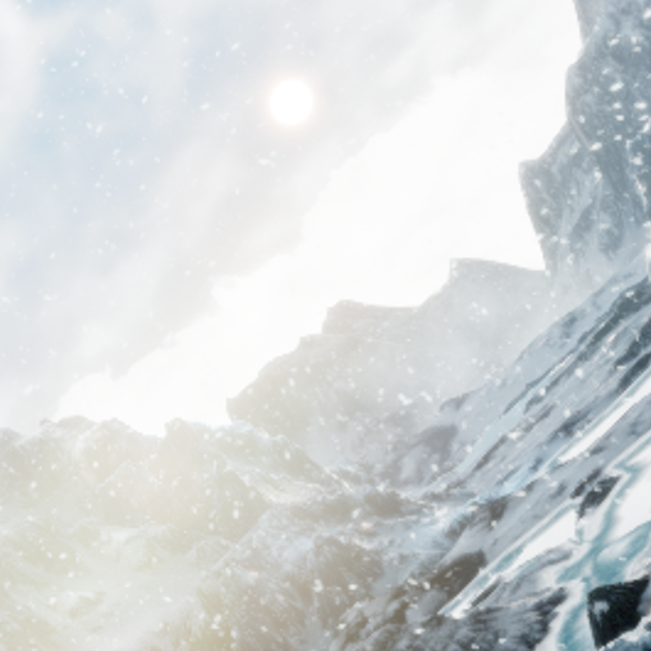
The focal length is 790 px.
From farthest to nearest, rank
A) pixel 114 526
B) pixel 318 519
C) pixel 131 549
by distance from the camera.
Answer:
1. pixel 114 526
2. pixel 131 549
3. pixel 318 519

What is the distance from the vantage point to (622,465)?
60.9 feet

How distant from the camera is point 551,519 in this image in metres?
19.1

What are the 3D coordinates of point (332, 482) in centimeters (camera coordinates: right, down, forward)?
(13, 976, 4755)

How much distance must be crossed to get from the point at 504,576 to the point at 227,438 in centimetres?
3366

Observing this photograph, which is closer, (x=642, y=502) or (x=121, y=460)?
(x=642, y=502)

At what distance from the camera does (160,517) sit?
4401 centimetres

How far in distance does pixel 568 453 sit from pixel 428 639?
46.3ft

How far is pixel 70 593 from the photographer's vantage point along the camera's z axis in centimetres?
3777

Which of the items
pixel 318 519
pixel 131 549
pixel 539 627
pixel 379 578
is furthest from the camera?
pixel 131 549

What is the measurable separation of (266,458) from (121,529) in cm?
1017

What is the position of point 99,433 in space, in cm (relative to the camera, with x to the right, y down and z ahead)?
(-1515, 731, 4983)

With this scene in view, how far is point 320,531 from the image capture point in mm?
29395

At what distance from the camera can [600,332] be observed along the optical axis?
43.6 m

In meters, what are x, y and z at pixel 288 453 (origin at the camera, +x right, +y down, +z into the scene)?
(-2.59, 8.17, 48.53)

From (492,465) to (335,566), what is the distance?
1199cm

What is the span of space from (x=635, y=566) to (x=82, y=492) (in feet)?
140

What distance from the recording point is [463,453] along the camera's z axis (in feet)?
221

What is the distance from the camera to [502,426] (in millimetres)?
62739

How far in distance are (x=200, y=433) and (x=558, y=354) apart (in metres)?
37.7

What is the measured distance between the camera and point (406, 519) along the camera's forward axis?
28.6m

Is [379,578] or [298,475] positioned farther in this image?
[298,475]
